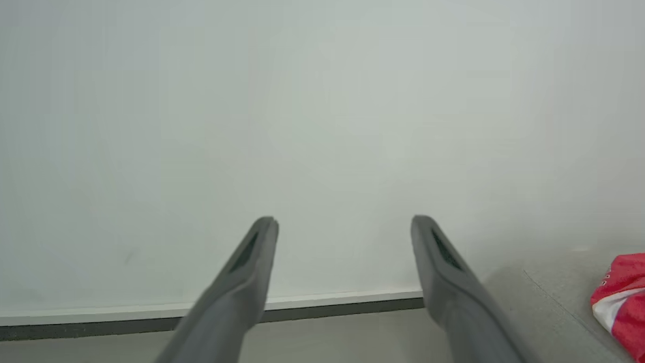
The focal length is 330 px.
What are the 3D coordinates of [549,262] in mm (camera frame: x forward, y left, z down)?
(540, -391, 139)

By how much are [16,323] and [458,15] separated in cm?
94.4

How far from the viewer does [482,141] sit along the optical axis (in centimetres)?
68.6

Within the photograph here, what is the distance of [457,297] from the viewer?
7.2cm

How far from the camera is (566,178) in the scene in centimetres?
80.0

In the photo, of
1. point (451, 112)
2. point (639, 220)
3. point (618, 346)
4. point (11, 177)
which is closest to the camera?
point (618, 346)

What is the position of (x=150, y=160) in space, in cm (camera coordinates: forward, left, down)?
(53.3, 27.1, -3.2)

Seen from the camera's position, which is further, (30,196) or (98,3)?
(30,196)

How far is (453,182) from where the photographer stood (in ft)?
2.340

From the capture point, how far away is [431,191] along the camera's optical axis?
0.707m

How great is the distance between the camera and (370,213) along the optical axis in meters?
0.691

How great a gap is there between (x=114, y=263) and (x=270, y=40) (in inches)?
18.39

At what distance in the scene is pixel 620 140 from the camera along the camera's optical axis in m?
0.794

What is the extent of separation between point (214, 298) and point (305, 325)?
747 mm

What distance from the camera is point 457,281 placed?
0.247 feet

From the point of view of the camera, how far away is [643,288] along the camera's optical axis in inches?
15.39

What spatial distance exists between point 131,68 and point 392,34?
1.303ft

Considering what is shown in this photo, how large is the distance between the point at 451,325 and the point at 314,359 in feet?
2.276

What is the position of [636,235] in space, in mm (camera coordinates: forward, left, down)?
(1006, -1037, 177)

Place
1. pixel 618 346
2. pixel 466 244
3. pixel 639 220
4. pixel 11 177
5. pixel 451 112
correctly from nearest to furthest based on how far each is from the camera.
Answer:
pixel 618 346, pixel 11 177, pixel 451 112, pixel 466 244, pixel 639 220

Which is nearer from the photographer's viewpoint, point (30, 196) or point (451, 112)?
point (30, 196)

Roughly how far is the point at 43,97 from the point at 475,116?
2.348 ft

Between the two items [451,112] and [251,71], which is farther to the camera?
[451,112]
